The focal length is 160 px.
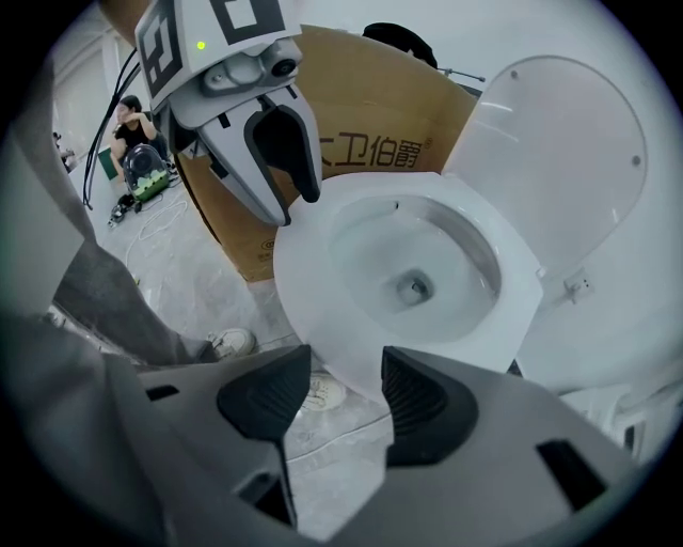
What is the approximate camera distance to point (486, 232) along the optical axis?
0.877 ft

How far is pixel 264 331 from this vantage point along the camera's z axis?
19.40 inches

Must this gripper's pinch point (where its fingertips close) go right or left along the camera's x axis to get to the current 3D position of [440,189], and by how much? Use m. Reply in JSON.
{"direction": "right", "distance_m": 0.215}

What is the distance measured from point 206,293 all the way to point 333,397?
606mm

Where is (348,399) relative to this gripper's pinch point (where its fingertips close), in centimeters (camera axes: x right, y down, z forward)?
(1.9, 31.4, 28.1)

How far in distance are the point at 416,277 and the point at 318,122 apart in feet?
1.451

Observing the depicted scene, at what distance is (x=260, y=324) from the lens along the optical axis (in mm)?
504

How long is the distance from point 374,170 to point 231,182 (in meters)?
0.398

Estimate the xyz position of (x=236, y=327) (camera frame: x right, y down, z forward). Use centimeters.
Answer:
(-37.8, 20.0, 48.6)

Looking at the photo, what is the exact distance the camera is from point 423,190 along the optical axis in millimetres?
292

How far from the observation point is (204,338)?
44.5 cm

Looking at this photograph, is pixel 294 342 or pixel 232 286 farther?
pixel 232 286

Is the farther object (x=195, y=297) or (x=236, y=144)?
(x=195, y=297)

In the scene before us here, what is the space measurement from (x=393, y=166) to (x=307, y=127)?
1.189ft

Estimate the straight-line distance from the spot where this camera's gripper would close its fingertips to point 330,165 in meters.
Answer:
0.373

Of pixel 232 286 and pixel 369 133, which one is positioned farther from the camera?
pixel 232 286

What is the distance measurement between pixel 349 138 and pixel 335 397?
625mm

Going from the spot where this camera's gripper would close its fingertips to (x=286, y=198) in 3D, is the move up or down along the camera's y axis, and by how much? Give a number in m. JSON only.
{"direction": "up", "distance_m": 0.227}

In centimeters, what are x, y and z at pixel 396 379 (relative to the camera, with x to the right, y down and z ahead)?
(2.9, 6.0, 7.7)

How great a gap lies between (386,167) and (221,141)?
1.417ft

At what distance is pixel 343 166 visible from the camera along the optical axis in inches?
13.65

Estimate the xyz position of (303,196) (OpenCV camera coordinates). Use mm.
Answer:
(-44, -80, 163)

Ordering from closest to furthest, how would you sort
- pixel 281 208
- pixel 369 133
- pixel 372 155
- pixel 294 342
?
1. pixel 281 208
2. pixel 369 133
3. pixel 372 155
4. pixel 294 342

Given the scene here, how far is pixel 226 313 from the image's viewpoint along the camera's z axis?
1.657 ft

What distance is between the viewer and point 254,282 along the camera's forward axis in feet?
1.888

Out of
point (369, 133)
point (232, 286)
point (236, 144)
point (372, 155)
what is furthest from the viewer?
point (232, 286)

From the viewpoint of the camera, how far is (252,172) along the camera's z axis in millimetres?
90
